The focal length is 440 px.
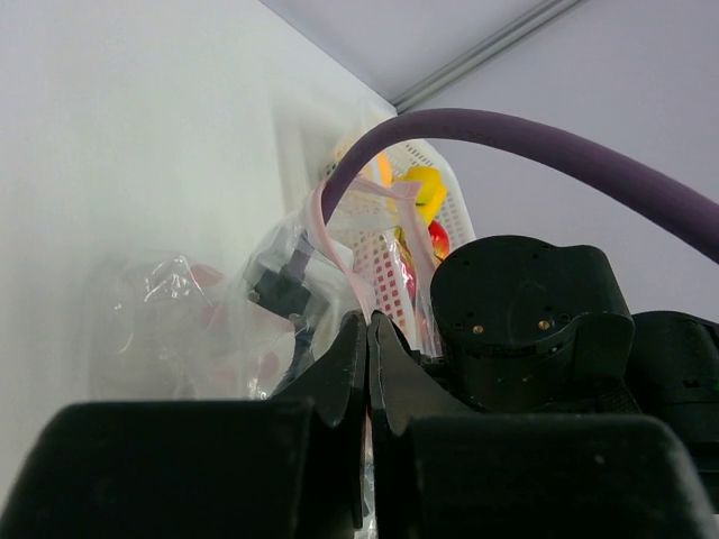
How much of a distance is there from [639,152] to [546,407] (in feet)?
2.186

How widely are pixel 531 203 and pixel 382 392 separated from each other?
2.491ft

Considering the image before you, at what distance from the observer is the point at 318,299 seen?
190 millimetres

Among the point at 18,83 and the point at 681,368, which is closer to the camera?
the point at 681,368

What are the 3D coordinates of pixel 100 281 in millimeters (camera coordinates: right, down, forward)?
(-183, 8, 300)

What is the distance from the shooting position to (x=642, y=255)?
0.666 m

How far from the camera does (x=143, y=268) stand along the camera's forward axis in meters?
0.329

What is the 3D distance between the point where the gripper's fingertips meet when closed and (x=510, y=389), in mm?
59

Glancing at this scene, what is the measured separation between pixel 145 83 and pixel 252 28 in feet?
0.793

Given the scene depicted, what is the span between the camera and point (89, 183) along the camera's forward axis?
0.319m

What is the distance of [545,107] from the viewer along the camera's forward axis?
776 millimetres

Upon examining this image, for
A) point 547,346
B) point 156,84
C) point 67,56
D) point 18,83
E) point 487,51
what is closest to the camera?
point 547,346

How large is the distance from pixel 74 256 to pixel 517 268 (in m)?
0.283

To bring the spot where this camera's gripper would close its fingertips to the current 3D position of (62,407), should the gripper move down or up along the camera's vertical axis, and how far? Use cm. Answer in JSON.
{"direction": "down", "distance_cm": 6.2}

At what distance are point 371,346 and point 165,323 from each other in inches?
10.32

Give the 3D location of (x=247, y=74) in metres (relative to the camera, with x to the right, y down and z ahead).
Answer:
(-0.143, -0.238, 0.530)

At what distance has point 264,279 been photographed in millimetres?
190

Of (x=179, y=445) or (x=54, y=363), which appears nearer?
(x=179, y=445)

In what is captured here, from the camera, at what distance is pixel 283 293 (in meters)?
0.191

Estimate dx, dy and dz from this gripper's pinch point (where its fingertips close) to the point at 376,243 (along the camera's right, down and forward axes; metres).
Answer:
(0.011, -0.048, 0.312)

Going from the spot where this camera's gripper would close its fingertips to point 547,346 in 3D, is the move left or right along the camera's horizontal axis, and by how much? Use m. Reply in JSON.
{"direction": "right", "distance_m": 0.060}

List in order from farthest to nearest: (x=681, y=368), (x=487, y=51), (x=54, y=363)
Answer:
1. (x=487, y=51)
2. (x=54, y=363)
3. (x=681, y=368)

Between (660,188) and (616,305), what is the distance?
0.234 feet

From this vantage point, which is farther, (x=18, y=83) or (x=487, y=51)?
(x=487, y=51)

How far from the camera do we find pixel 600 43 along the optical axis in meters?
0.734

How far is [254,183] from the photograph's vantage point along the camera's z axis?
466 millimetres

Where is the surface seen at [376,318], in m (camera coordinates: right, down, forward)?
(0.004, 0.016, 0.142)
